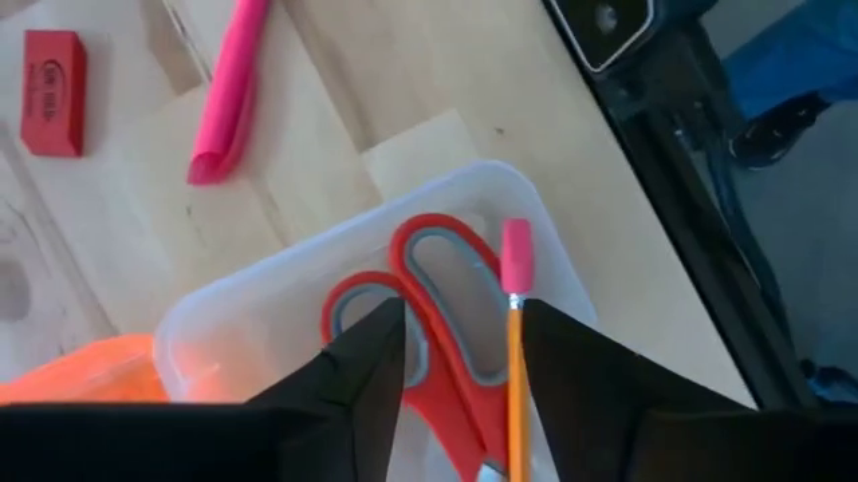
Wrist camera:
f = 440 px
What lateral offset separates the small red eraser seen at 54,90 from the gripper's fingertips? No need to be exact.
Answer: 16 cm left.
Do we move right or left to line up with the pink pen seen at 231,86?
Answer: Left.
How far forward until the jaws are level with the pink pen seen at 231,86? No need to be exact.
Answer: 8 cm.
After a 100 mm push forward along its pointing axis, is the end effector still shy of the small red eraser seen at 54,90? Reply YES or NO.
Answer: NO.
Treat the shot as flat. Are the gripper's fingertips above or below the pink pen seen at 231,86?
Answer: Below.
